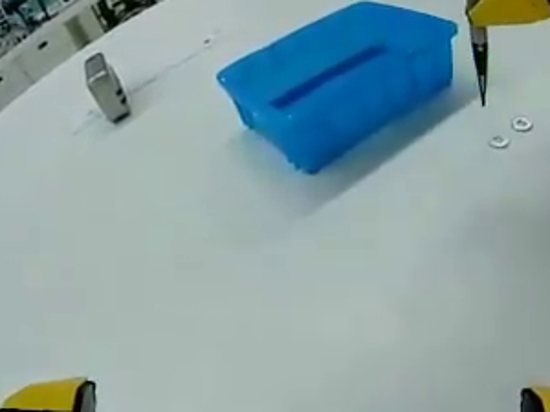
Give the depth of the surface at <55, 94> relative to the camera. (Unit: millimetres) Number only.
673

Give the depth of the surface at <356, 11> relative to the camera. (Unit: millimetres) Number only.
333

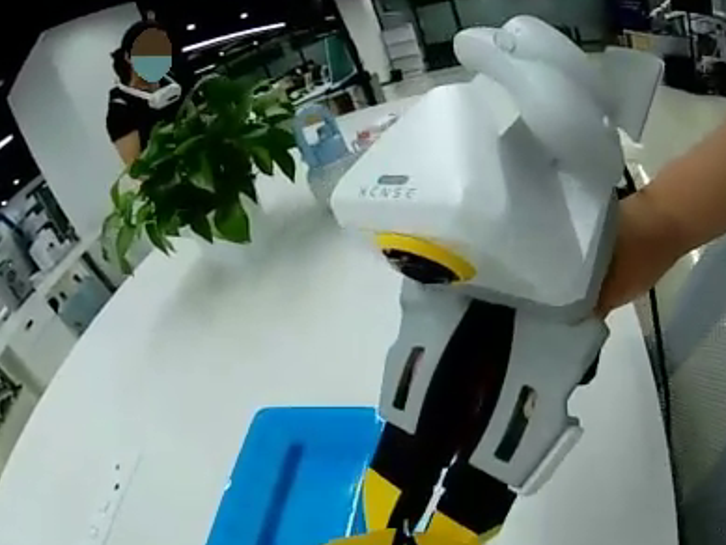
Give the depth of the surface at <157, 323> relative to the camera. (Unit: millimetres) Number only.
677

Give the depth of the surface at <484, 97> relative to the camera. (Unit: millimetres) Number only.
95

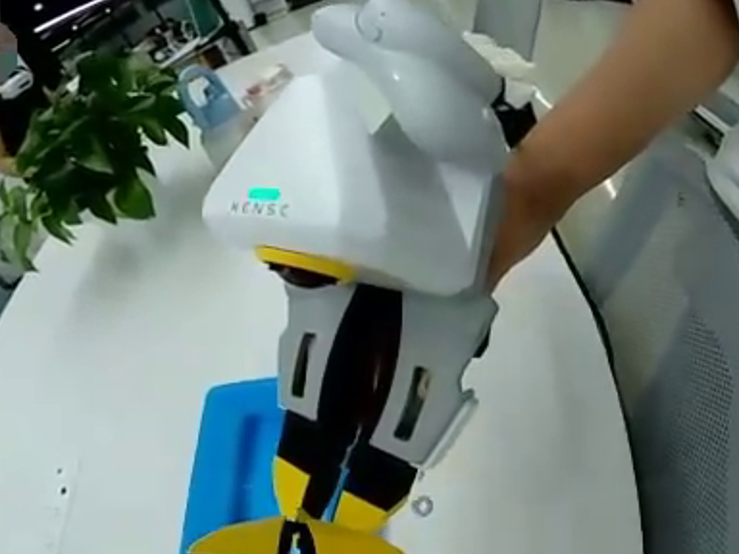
Give the depth of the surface at <249, 199> relative to the camera. (Unit: millimetres) Number only.
92

Give the depth of the surface at <316, 166> relative to the camera. (Unit: millimetres) Number only.
86

